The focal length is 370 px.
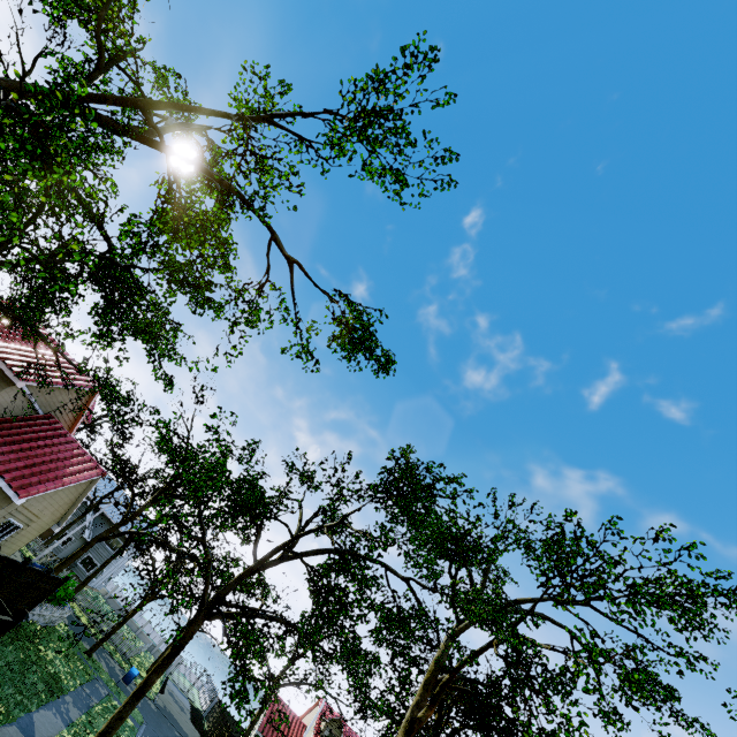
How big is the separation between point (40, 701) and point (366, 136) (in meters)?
26.5

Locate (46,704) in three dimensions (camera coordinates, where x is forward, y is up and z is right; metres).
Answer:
(14.63, -13.33, -12.78)

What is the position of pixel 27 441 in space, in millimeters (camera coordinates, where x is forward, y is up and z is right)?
(20031, -3975, -18560)

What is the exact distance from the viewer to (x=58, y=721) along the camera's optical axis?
565 inches

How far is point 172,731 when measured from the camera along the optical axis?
28.8 meters

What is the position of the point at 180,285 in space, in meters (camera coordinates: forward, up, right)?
(12.53, 2.84, -6.40)

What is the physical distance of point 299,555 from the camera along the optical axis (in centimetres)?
1435

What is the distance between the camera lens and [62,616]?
22.8m

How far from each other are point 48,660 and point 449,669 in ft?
77.1

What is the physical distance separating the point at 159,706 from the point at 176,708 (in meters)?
8.21

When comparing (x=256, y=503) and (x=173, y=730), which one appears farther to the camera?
(x=173, y=730)

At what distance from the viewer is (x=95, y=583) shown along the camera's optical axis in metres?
46.7

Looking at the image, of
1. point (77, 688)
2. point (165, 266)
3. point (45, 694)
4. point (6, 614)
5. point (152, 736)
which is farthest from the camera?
point (152, 736)

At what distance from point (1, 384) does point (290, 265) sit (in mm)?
16072

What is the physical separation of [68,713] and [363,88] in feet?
96.5

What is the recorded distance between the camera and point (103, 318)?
17562 mm

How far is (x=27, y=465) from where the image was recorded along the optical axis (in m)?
18.8

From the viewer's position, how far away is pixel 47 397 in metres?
21.7

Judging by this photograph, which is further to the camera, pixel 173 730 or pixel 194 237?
pixel 173 730

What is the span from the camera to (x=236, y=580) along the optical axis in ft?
45.3

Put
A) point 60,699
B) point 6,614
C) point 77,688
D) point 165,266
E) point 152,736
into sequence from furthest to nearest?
point 152,736
point 77,688
point 60,699
point 165,266
point 6,614

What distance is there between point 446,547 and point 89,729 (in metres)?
22.8

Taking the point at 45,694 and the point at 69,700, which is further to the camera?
the point at 69,700
